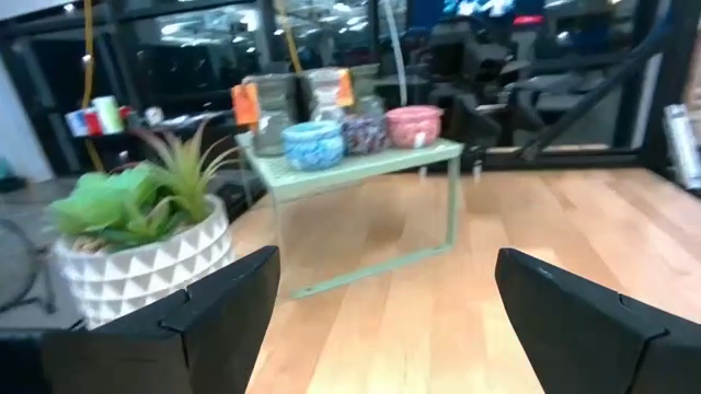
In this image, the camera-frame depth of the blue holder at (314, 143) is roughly 13.6 in.
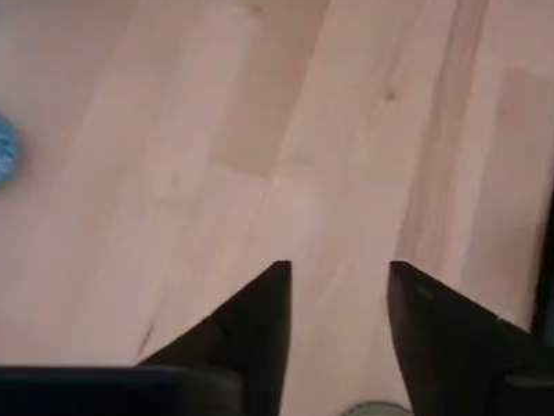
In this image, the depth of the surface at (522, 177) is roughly 12.0 in.
